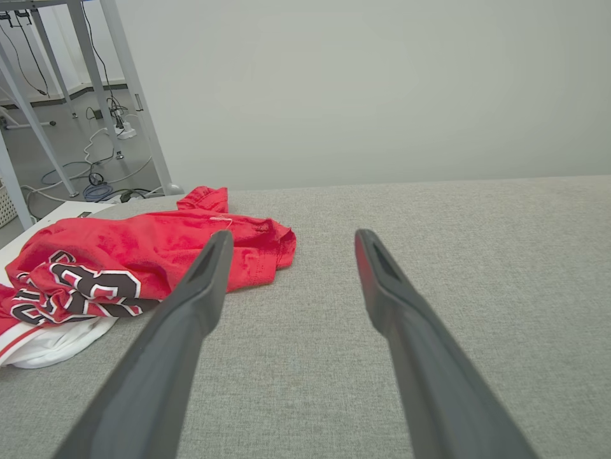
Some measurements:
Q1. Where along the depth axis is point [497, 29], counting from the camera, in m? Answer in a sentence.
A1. It's roughly 0.538 meters from the lens.

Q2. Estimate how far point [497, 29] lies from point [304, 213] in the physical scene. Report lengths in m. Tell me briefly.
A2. Straight line: 0.486 meters.

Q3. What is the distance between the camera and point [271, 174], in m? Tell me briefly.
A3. Close to 0.714 meters.

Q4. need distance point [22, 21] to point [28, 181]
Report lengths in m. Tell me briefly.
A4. Looks like 1.431 meters.

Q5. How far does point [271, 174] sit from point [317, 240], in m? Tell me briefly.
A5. approx 0.399 meters

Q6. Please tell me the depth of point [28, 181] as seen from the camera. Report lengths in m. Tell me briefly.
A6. 1.325 meters or so.

